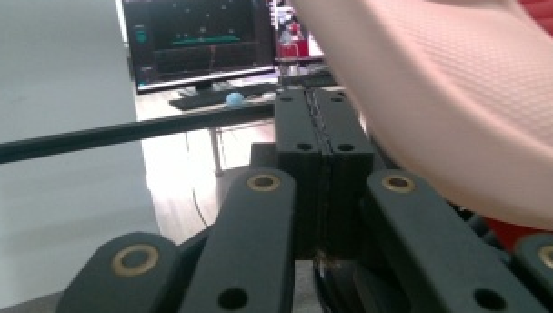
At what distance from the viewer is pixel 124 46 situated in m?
1.43

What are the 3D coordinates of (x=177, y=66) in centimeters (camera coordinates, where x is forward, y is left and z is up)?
(154.6, 39.1, 35.7)

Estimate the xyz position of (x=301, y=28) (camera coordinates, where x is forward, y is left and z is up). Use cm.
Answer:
(175.7, -11.2, 58.2)

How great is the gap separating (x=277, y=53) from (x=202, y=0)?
1.291 ft

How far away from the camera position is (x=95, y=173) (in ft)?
5.01

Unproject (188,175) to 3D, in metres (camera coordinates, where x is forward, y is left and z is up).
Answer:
(1.898, 0.419, -0.088)

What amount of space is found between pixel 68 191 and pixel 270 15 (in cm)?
109.1

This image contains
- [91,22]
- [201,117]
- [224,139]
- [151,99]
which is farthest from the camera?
[224,139]

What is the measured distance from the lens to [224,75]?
166.6 centimetres

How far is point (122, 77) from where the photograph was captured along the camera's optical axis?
145.2cm

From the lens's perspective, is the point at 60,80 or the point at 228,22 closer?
the point at 60,80

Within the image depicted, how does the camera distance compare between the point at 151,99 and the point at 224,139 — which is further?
the point at 224,139

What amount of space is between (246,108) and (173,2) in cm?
70.1

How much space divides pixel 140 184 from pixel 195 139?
1.060 ft

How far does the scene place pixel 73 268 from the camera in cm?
159.4

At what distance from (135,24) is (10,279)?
1.06 meters

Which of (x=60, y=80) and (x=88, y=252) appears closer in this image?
(x=60, y=80)

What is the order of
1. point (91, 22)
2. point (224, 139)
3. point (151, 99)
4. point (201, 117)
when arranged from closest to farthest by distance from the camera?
point (201, 117) → point (91, 22) → point (151, 99) → point (224, 139)

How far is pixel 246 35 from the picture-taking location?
1.68 meters

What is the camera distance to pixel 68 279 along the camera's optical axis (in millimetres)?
1594

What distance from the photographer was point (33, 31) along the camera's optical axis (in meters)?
1.30

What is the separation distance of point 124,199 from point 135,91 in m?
0.44

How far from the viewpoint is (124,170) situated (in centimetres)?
156.7
